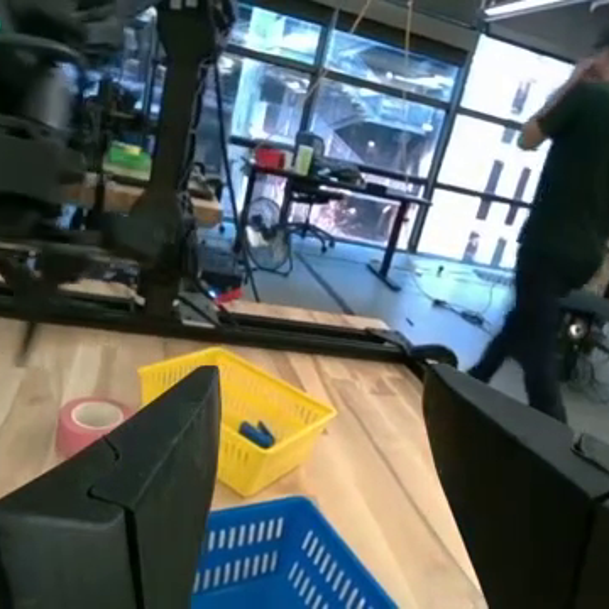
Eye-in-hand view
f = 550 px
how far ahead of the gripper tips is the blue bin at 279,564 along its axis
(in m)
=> Around 0.186 meters to go.
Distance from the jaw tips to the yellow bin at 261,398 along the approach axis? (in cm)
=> The yellow bin at 261,398 is 37.3 centimeters ahead.
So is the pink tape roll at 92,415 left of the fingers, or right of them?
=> Left, no doubt.
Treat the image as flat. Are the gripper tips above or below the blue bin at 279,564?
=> In the image, the gripper tips are above the blue bin at 279,564.
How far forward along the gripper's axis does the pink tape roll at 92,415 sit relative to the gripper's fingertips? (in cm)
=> 31.5 centimeters in the pointing direction.
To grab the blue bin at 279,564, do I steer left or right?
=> Left, that's it.
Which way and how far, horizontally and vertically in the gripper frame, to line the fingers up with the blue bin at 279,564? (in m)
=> Shift 0.014 meters left and 0.237 meters down.
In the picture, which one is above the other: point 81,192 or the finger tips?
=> In the picture, point 81,192 is above the finger tips.
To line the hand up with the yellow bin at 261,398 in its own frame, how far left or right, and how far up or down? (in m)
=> Move 0.033 meters left and 0.221 meters down.
